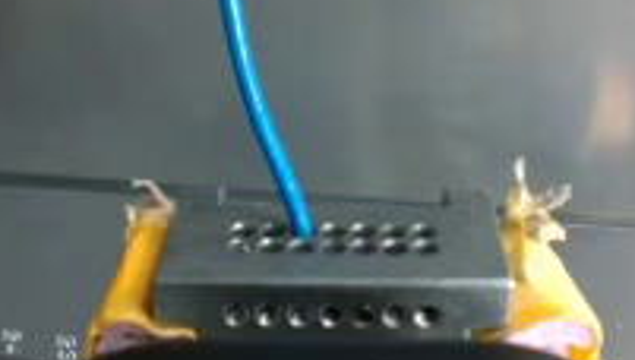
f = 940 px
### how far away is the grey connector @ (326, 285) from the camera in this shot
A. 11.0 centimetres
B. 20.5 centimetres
A.

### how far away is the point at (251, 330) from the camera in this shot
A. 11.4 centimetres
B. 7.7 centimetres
A.

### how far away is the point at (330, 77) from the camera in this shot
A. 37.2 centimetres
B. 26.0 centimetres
B.

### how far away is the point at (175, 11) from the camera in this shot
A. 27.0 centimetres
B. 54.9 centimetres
A.

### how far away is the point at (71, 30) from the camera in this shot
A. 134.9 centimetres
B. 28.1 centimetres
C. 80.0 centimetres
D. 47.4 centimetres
B.

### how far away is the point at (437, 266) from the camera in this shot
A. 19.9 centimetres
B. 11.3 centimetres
B.

